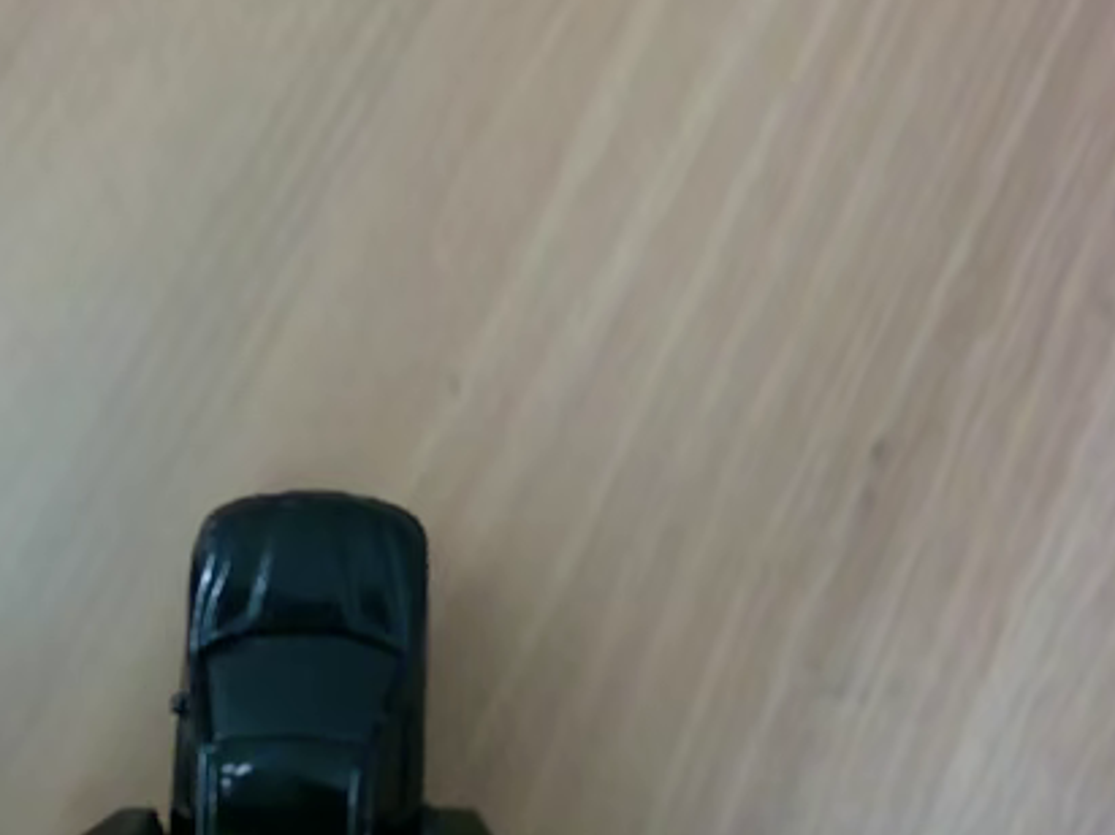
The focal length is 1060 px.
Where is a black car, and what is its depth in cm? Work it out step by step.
Position in the image: (302, 706)
Edges: (172, 805), (419, 811)
Apparent size = √((419 − 172)² + (811 − 805)²) = 247 px
Physical size ≈ 2.6 cm
Distance from the camera = focal length × physical size / apparent size = 1060 × 2.6 / 247 = 11.2 cm
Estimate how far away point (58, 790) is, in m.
0.137
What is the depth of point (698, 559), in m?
0.141
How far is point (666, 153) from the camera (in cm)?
15.0
